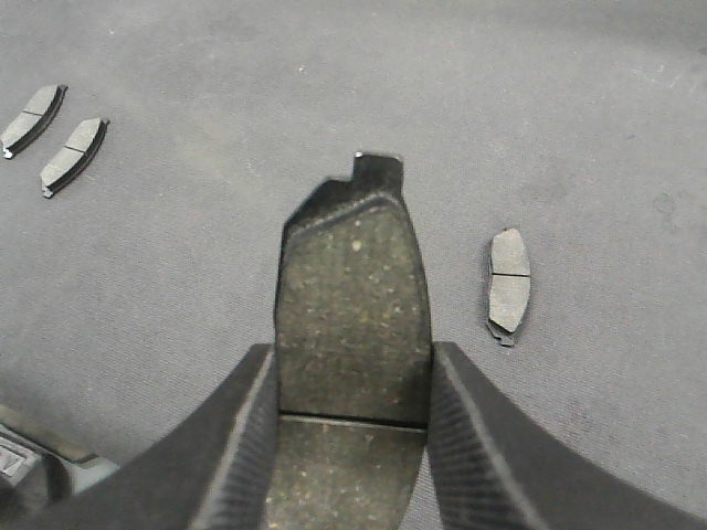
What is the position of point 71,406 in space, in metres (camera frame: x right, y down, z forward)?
(-0.254, 0.146, 0.497)

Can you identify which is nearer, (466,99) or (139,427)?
(139,427)

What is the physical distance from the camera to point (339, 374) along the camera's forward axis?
117 mm

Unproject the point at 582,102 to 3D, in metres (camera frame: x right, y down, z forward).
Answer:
(0.244, -0.153, 0.586)

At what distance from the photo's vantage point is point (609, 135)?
56.1cm

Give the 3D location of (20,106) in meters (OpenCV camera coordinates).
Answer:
(-0.414, -0.174, 0.686)

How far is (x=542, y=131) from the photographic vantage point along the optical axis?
0.572 metres

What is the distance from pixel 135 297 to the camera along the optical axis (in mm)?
537

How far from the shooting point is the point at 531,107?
0.589 metres

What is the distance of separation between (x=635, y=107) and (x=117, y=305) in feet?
1.844

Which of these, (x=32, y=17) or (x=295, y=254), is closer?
(x=295, y=254)

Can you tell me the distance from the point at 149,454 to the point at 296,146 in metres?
0.544

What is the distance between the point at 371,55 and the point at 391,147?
14.3 cm

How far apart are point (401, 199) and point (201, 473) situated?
0.066m

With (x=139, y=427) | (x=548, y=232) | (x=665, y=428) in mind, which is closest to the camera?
(x=665, y=428)

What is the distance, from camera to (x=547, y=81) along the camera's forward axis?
0.605m

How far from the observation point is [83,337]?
1.723ft

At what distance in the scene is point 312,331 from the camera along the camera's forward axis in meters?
0.116

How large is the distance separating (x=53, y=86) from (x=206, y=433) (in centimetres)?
72.4

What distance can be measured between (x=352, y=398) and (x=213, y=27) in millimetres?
699

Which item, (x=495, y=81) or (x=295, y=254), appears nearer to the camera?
(x=295, y=254)

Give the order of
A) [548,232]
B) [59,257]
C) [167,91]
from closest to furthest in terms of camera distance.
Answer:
[548,232] < [59,257] < [167,91]

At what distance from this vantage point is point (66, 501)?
0.219 ft
